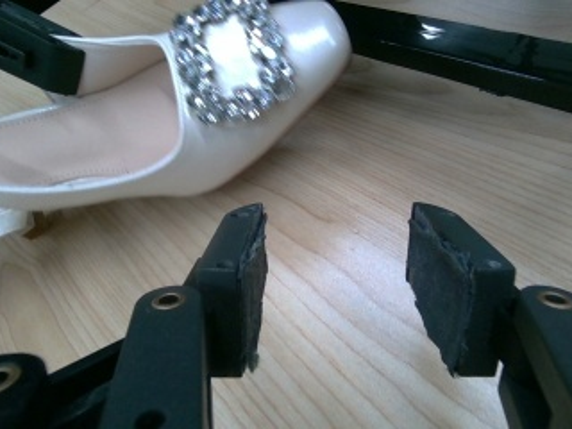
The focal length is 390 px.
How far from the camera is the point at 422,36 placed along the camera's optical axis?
20.5 centimetres

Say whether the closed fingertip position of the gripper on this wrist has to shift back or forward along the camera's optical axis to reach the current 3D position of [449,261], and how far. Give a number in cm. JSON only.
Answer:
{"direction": "back", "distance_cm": 3.7}

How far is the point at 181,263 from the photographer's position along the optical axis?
19.1 centimetres

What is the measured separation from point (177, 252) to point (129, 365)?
141 millimetres

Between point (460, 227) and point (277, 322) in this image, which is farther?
point (277, 322)

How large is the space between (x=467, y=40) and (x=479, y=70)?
2.2cm

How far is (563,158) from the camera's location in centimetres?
15.4

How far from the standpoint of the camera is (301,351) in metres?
0.15

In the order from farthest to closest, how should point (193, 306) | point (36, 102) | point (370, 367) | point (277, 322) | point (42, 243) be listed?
1. point (36, 102)
2. point (42, 243)
3. point (277, 322)
4. point (370, 367)
5. point (193, 306)

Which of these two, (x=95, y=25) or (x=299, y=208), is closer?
(x=299, y=208)

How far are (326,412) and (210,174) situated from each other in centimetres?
10.4

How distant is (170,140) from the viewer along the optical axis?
0.620 ft

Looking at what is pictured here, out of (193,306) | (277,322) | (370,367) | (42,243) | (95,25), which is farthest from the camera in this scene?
(95,25)

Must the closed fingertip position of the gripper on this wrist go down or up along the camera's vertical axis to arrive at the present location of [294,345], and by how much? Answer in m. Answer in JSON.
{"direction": "down", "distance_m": 0.044}

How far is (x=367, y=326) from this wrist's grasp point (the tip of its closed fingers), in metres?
0.05

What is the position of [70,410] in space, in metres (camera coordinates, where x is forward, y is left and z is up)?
(0.063, 0.034, -0.031)

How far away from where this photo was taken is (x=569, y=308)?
6.2cm

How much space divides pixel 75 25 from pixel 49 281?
0.30m

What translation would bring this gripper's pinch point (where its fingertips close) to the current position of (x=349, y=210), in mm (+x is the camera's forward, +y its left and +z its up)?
(63, -14, 8)

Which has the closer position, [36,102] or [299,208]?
[299,208]

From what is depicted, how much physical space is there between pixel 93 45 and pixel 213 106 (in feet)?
0.24

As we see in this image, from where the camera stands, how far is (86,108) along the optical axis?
0.19m

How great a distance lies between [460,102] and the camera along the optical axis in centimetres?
18.7

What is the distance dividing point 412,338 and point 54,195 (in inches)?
6.07

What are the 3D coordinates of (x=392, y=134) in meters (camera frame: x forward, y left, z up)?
(0.190, -0.053, 0.039)

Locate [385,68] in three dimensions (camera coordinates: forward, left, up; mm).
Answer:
(218, -57, 83)

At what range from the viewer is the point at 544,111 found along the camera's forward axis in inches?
6.63
